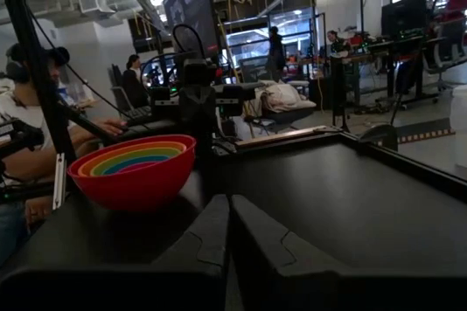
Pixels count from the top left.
Compared with the jaws, the red bowl at x=136, y=190 is off to the left.
The camera sees the red bowl at x=136, y=190 at a depth of 18.5 inches.
